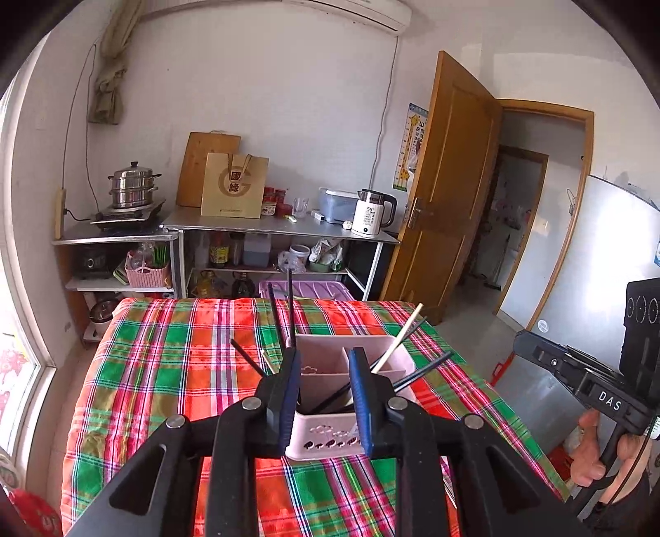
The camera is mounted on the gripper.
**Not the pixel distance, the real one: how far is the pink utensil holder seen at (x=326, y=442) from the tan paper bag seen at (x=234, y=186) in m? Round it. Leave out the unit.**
1.2

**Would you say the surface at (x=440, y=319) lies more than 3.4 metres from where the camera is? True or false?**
false

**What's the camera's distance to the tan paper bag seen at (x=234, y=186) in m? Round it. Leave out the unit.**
1.1

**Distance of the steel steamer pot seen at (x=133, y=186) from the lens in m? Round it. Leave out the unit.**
0.9

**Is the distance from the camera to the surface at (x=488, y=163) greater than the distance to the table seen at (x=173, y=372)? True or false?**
true

